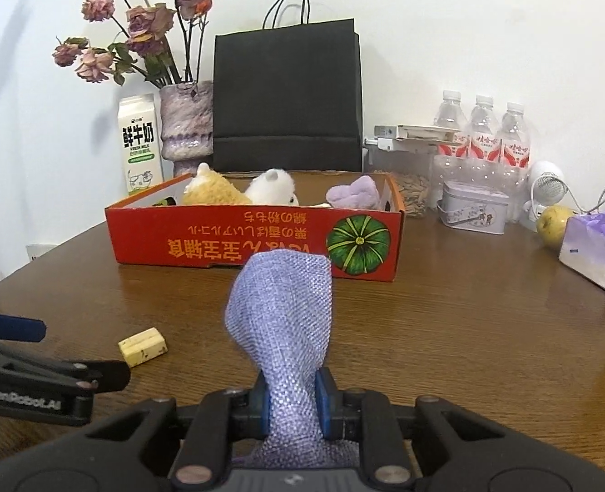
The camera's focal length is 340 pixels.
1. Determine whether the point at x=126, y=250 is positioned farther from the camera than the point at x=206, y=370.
Yes
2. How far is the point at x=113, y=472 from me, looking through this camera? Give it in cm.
4.5
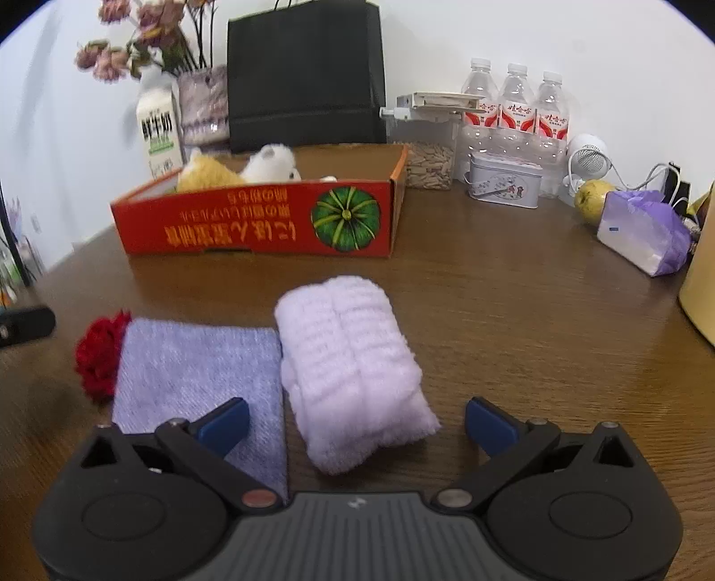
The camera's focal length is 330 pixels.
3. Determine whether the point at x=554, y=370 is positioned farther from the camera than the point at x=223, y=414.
Yes
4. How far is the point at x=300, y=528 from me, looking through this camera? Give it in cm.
4.7
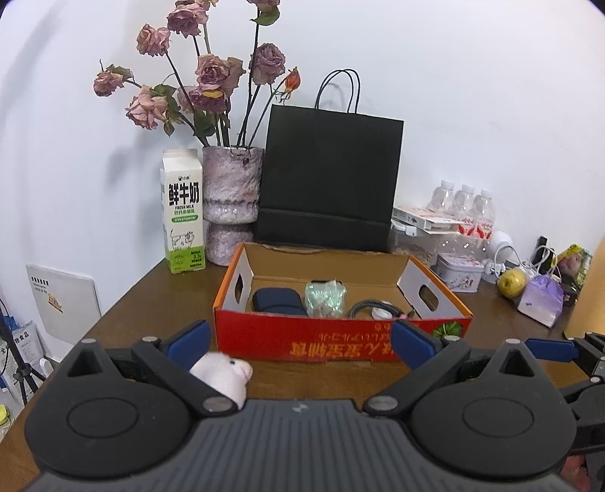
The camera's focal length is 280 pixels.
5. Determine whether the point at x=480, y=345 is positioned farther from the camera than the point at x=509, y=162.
No
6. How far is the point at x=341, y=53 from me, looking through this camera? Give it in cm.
51.4
